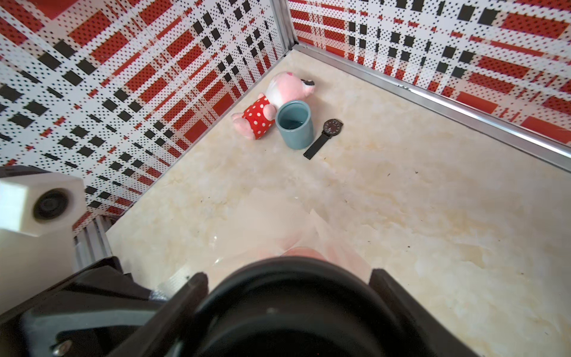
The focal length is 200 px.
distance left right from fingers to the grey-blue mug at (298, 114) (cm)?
right 2.0
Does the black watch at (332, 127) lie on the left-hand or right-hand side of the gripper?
right
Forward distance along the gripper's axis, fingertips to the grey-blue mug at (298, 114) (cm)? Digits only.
39.1
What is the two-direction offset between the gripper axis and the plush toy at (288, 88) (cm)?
left 0.2, then up 5.2
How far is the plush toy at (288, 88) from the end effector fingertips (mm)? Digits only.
409
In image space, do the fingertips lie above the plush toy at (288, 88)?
no
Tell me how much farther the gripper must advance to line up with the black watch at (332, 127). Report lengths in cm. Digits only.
39.3
